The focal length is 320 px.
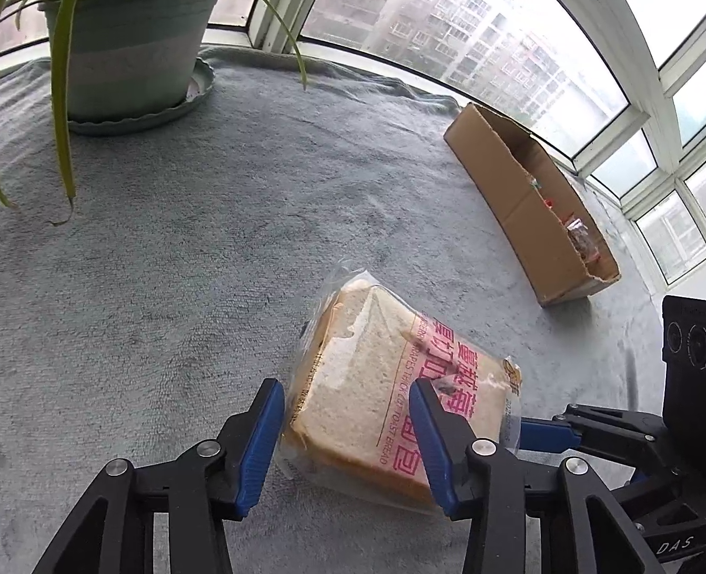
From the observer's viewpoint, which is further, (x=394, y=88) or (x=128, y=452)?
(x=394, y=88)

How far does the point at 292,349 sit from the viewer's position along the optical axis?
16.0cm

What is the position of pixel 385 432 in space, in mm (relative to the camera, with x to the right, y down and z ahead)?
(12, 54, 112)

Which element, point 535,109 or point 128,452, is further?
point 535,109

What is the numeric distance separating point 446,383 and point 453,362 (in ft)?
0.036

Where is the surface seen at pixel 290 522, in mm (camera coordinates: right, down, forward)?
(-28, 105, 115)

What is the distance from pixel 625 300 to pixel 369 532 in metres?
0.640

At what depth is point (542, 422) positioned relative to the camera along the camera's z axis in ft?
0.473

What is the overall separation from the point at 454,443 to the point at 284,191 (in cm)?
18.8

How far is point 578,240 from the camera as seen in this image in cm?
34.1

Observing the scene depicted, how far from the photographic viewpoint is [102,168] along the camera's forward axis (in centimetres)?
15.8

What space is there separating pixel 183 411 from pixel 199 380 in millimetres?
17

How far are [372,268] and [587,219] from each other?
362 millimetres

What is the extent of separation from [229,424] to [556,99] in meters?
0.815

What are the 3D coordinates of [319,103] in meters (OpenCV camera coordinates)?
(-0.034, -0.190, 0.296)

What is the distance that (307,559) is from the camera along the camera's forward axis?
0.354ft

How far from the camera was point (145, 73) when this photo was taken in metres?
0.151

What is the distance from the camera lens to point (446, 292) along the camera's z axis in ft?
0.759

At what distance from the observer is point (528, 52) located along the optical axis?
41.8 centimetres

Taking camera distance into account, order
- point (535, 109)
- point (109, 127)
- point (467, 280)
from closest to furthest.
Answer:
point (109, 127)
point (467, 280)
point (535, 109)

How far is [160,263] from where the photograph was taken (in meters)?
0.150

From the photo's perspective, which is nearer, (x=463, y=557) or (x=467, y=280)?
(x=463, y=557)

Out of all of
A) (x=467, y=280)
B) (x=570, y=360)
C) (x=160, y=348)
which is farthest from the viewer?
(x=570, y=360)
